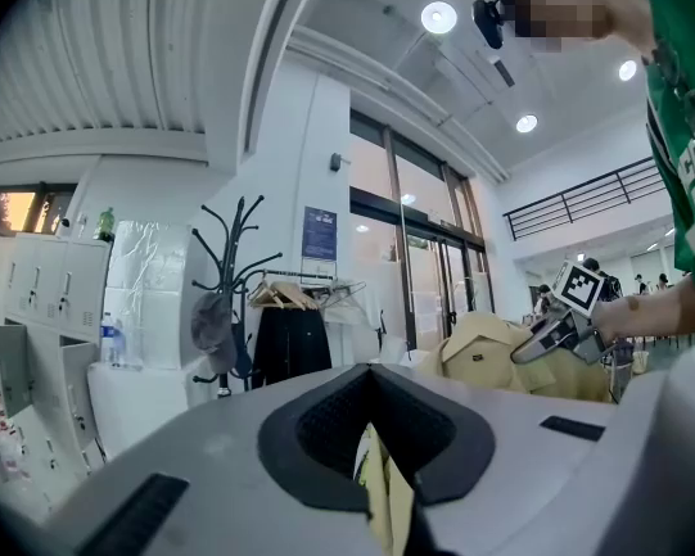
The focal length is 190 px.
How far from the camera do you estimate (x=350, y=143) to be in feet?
6.71

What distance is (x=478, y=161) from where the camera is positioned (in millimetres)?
3826

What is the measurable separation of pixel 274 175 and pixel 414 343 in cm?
237.8

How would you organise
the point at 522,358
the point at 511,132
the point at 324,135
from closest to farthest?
the point at 522,358 < the point at 324,135 < the point at 511,132

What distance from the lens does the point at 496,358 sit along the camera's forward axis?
0.28m

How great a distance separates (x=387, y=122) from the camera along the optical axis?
304.1cm

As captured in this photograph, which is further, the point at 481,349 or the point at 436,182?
the point at 436,182

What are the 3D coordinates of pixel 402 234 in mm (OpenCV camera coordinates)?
(749, -598, 2538)

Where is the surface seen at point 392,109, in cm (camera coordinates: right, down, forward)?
(75.6, -307.2, 278.8)

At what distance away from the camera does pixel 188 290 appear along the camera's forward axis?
83.9cm

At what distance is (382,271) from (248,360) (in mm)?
1762

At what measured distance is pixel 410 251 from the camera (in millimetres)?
2609

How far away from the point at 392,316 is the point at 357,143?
8.621 ft

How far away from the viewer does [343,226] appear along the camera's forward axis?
69.81 inches

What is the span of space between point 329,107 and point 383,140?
51.81 inches

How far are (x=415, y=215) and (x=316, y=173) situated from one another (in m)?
1.63

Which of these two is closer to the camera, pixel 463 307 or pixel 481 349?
pixel 481 349

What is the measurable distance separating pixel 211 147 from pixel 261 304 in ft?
3.87

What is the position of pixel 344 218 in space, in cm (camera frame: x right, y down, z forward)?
(-2.9, -56.0, 179.4)

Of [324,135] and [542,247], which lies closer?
[324,135]

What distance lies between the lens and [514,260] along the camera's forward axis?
3.85 meters

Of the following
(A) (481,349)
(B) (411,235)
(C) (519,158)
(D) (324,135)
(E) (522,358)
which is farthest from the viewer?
(C) (519,158)

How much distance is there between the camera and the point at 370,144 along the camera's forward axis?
9.116ft
